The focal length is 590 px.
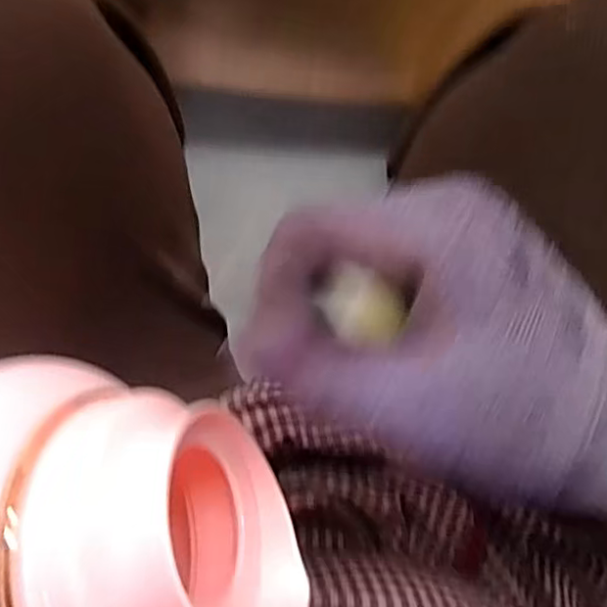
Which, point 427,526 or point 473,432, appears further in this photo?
point 427,526

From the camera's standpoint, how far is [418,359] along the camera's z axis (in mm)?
153

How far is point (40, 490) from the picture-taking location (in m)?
0.162

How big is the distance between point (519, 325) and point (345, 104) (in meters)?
0.535

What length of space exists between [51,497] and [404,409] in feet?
0.310

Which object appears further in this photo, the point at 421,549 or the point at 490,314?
the point at 421,549

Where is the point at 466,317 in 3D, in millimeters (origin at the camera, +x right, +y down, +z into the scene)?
(41, 3, 152)

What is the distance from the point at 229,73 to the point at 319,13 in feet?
0.380

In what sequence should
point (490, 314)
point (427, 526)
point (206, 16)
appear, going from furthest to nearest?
point (206, 16)
point (427, 526)
point (490, 314)

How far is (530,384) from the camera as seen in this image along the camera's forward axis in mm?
151

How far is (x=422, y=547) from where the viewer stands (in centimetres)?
31.6

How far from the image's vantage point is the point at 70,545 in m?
0.156

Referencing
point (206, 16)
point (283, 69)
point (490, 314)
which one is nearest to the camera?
point (490, 314)

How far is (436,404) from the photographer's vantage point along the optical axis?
153mm

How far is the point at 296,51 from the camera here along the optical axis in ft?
1.945

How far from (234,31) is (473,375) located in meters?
0.523

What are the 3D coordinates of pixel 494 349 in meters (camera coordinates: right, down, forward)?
(0.047, 0.010, 0.151)

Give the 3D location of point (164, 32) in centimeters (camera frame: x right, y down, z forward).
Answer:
(-13.8, -26.9, 55.4)

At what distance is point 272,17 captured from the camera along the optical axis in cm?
56.1

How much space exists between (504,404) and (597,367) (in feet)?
0.090

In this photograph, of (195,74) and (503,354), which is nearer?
(503,354)

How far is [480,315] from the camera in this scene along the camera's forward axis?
0.496ft

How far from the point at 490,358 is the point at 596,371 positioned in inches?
1.14
